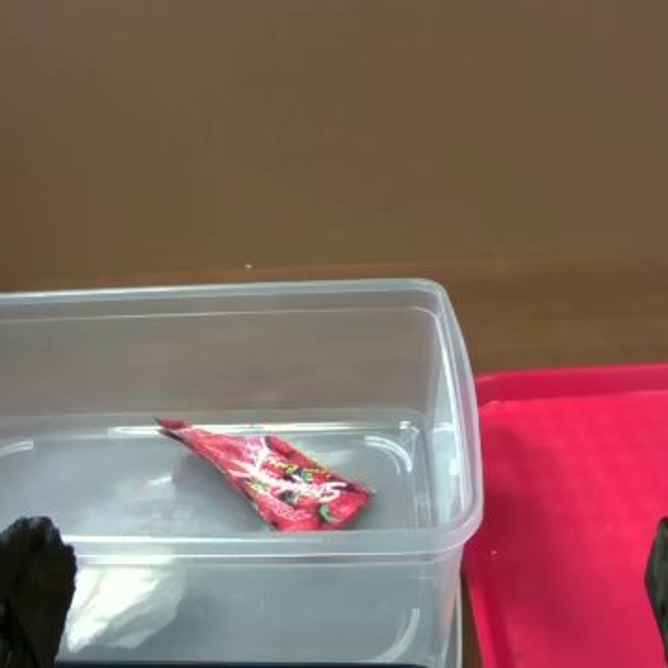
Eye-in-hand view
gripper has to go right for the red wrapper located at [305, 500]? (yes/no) no
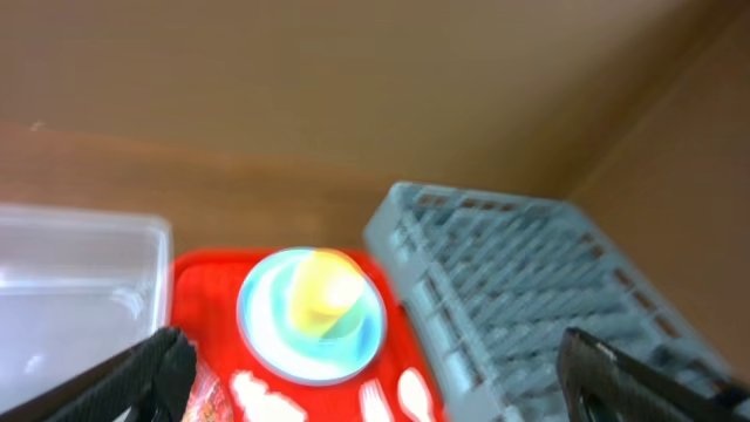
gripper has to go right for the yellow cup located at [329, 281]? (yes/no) no
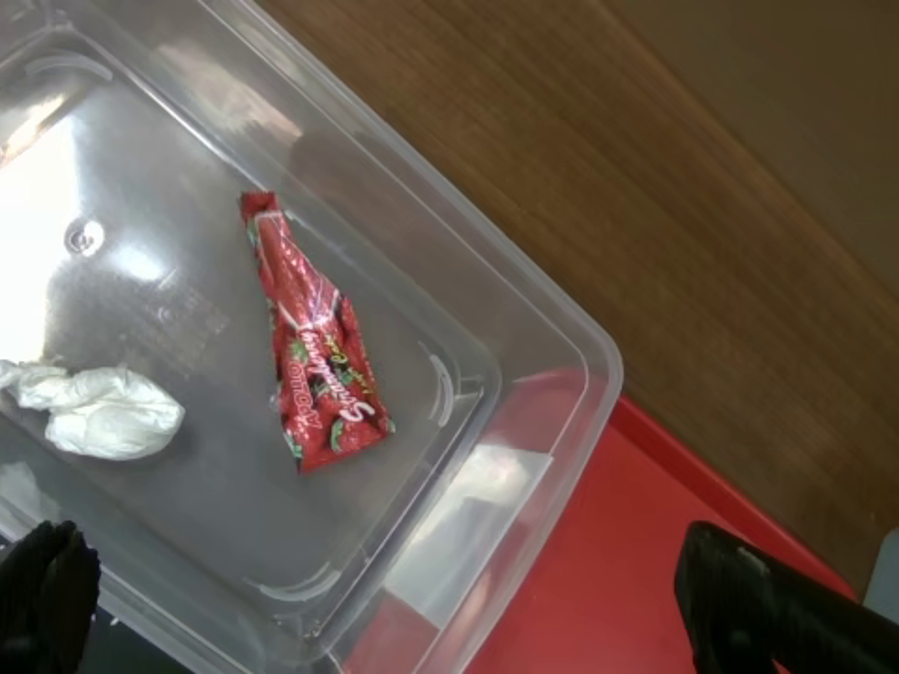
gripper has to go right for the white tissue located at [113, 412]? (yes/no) no
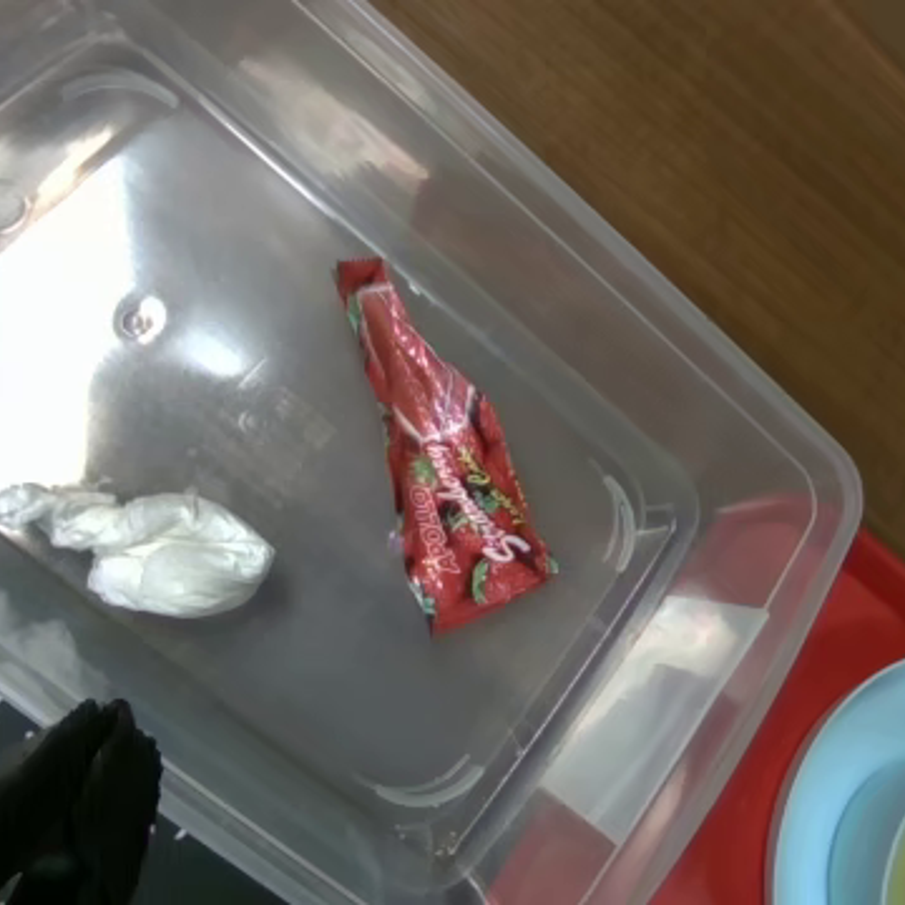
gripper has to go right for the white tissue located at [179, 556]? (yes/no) no
